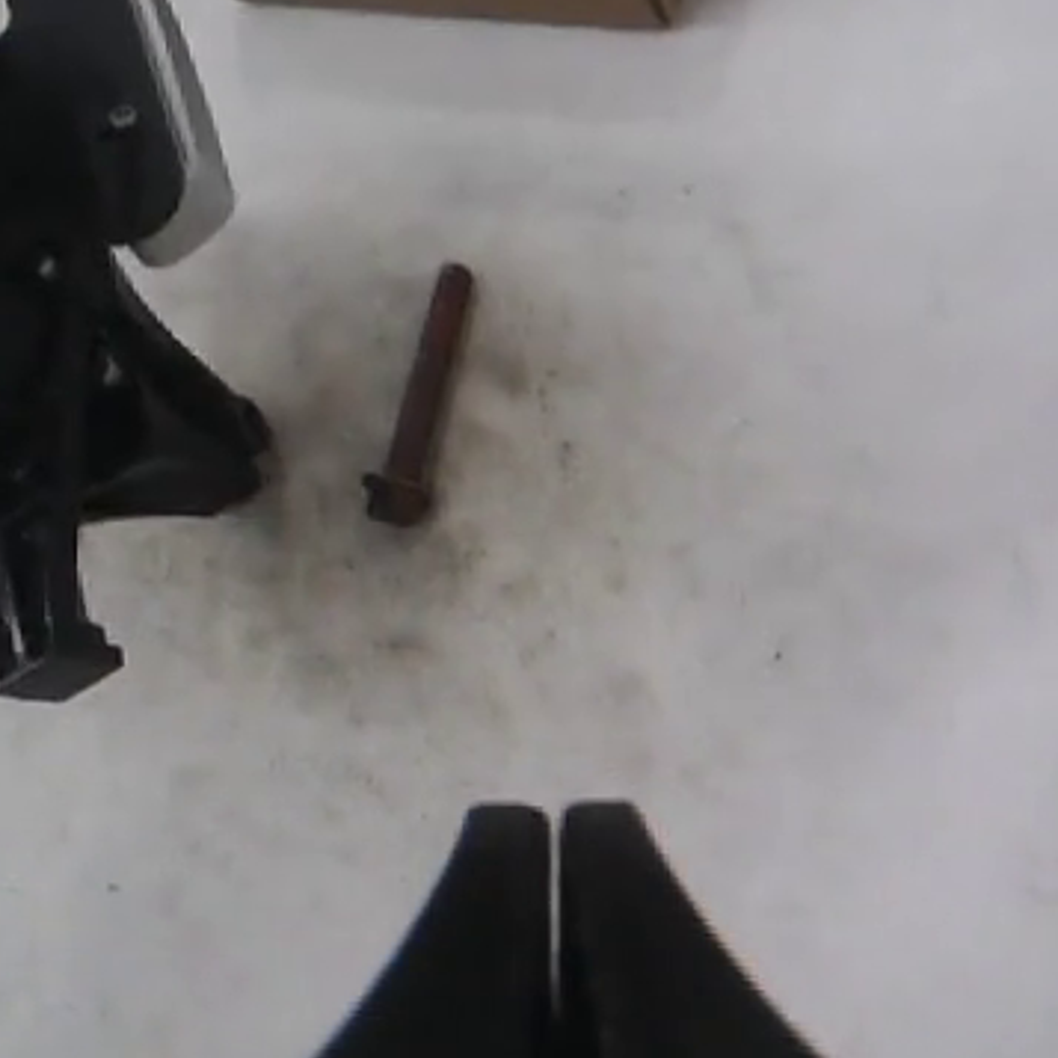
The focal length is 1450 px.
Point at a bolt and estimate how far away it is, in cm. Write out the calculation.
Location: (404, 487)
Edge pixels: (393, 526), (442, 269)
Span in pixels = sqrt((442 - 393)^2 + (526 - 269)^2) = 262 px
Actual span ≈ 7.6 cm
Distance = focal length * actual span / span in pixels = 1450 * 7.6 / 262 = 42.1 cm
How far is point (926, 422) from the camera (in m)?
0.362
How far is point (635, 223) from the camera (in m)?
0.405
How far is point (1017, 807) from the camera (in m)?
0.332
